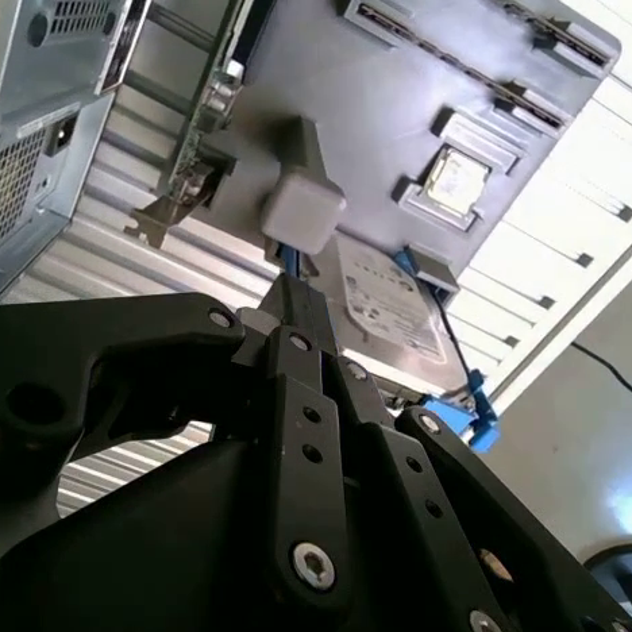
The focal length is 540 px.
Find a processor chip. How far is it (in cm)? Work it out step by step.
Location: (455, 185)
Edges: (444, 206), (469, 157)
Span in pixels = sqrt((469 - 444)^2 + (206 - 157)^2) = 55 px
True span: about 3.3 cm
Depth = focal length * true span / span in pixels = 540 * 3.3 / 55 = 32.4 cm
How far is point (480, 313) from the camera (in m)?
0.406
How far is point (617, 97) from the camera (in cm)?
32.4
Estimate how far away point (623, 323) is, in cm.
124.1
